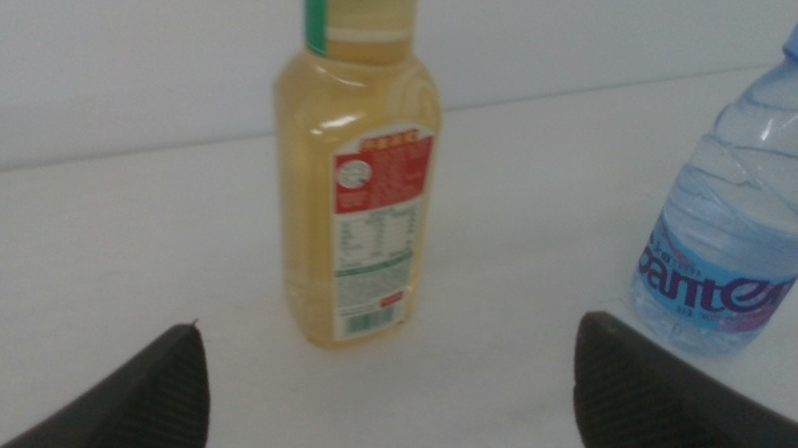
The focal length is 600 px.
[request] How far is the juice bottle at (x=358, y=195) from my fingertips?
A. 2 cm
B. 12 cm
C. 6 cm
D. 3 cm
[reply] B.
